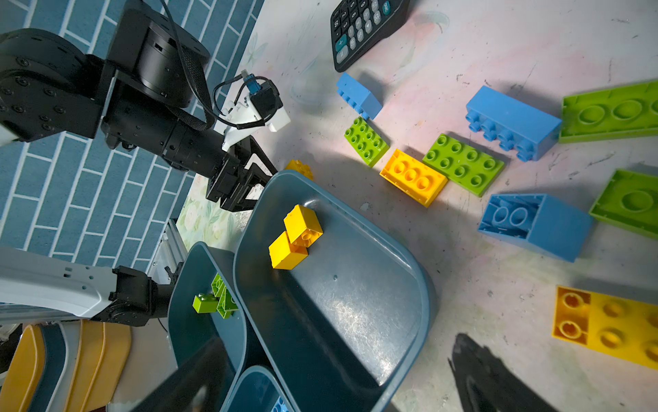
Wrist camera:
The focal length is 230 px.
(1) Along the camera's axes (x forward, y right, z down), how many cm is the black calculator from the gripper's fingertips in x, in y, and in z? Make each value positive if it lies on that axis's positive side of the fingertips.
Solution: [22.3, 4.3, -30.0]
